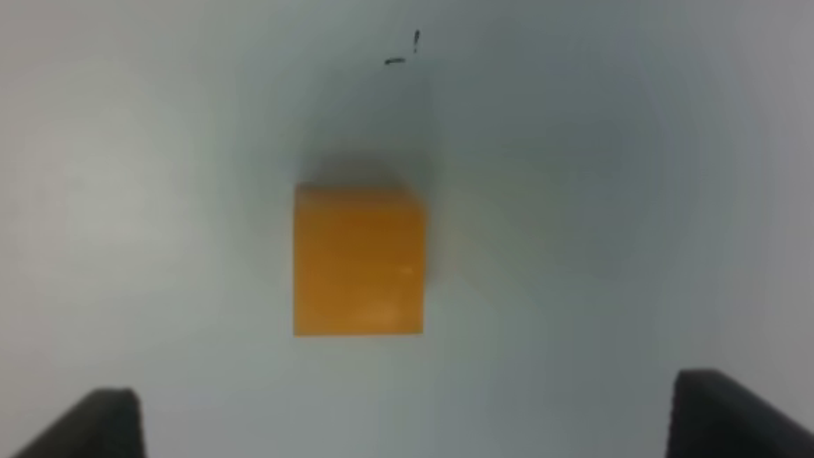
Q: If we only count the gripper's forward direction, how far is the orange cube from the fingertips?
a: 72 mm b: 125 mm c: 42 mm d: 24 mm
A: b
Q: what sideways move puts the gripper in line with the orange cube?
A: 6 mm left
